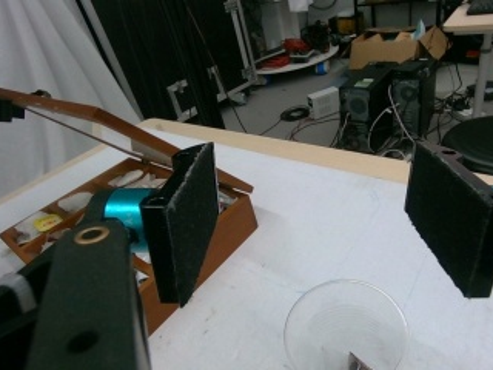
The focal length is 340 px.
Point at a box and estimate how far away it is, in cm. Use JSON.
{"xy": [385, 43], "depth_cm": 237.7}
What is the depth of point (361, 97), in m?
1.617
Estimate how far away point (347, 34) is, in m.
3.201
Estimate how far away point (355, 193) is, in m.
0.437
